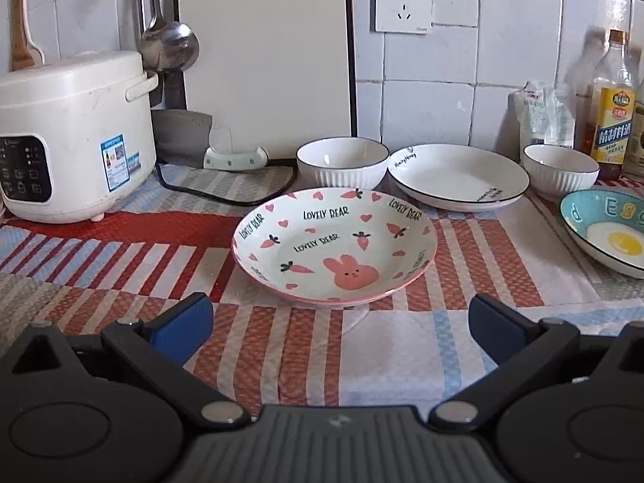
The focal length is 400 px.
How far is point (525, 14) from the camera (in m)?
0.539
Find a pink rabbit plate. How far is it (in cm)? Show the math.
Pixel: (335, 245)
Edges: (233, 235), (433, 258)
Size in the image = √((433 − 233)² + (258 − 235)²) = 201 px
Actual size ≈ 19.5 cm
Depth = focal length × actual size ÷ size in the image = 400 × 19.5 ÷ 201 = 38.8 cm
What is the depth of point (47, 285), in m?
0.348
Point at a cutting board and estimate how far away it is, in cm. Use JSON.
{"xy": [266, 34], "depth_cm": 55.1}
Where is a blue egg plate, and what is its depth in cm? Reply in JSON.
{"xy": [629, 232], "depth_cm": 41.6}
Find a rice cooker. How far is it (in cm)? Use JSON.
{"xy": [70, 136], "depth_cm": 39.5}
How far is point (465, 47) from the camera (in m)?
0.574
